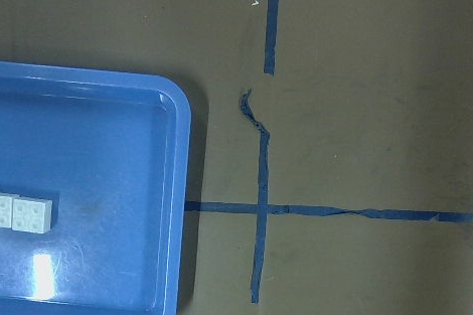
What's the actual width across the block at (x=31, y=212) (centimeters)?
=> 3.6 cm
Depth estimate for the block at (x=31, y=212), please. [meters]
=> 0.469 m
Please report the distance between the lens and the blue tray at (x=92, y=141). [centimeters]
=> 47.5 cm
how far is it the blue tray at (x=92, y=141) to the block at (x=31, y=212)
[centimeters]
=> 9.4 cm
